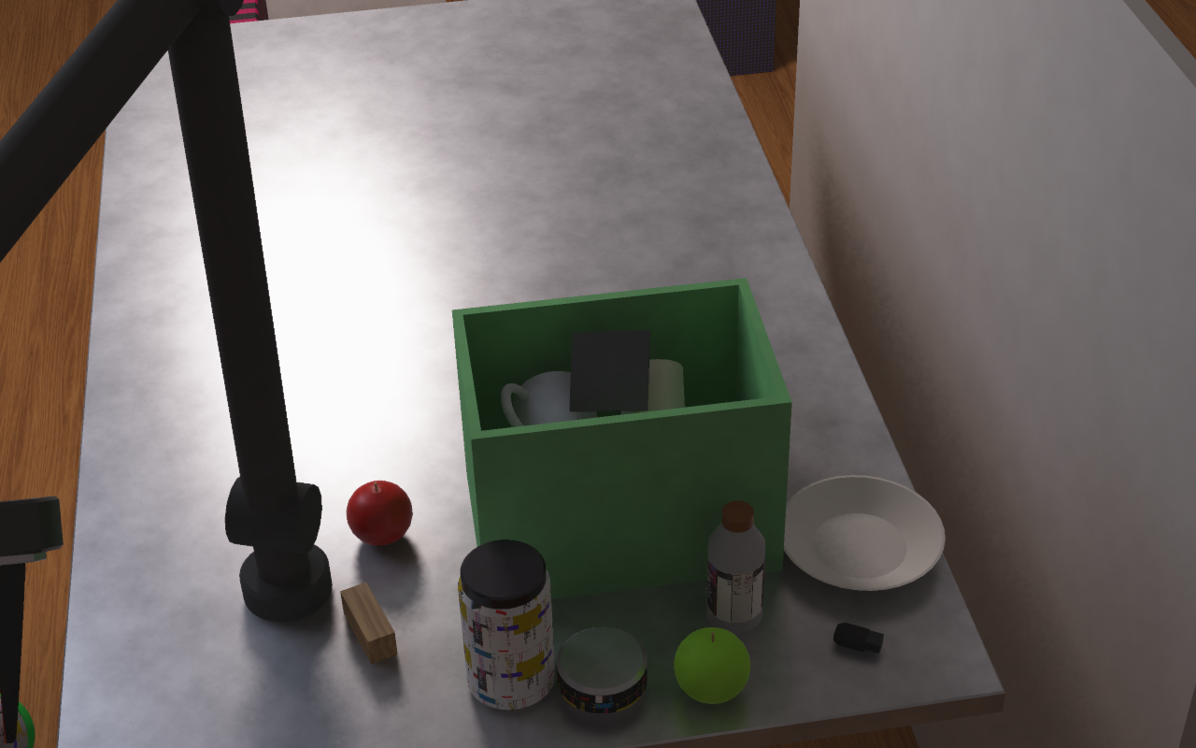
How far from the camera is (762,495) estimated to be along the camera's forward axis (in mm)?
1784

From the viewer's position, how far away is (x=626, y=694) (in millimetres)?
1700

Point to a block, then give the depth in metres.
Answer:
(369, 623), 1.768 metres

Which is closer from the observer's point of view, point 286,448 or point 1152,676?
point 286,448

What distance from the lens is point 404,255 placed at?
2.30m

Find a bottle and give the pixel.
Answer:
[735,570]

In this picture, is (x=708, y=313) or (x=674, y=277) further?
(x=674, y=277)

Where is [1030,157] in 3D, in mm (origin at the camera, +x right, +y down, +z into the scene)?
(471, -236, 2010)

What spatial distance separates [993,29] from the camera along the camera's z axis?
6.804 ft

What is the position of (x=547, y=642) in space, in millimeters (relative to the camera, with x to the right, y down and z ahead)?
(-47, 246, 1688)

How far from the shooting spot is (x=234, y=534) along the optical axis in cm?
175.8

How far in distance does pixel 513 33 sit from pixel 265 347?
47.60 inches

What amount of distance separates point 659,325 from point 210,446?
524 millimetres

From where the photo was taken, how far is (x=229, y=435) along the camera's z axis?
203.6cm

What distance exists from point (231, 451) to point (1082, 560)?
3.066 ft

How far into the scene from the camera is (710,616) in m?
1.79

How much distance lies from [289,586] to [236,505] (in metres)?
0.11

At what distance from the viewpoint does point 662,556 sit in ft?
5.96

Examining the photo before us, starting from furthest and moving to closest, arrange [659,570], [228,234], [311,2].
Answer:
1. [311,2]
2. [659,570]
3. [228,234]
